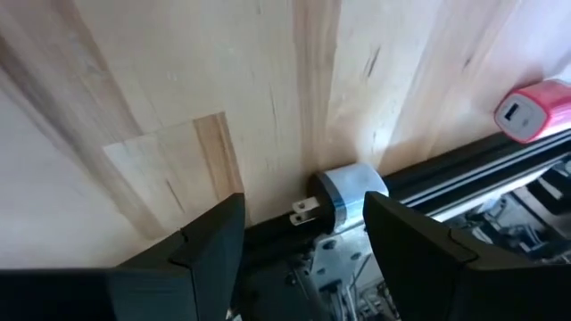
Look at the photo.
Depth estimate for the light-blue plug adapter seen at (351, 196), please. 15.1 cm
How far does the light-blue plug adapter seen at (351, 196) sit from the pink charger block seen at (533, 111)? 12.5 cm
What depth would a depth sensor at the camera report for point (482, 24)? 12.6 cm
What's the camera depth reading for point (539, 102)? 16.9 cm
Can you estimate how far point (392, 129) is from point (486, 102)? 7.3 cm
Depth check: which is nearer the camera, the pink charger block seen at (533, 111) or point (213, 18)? point (213, 18)
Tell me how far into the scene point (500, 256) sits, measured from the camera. 6.1 cm
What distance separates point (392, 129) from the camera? 16.1 cm
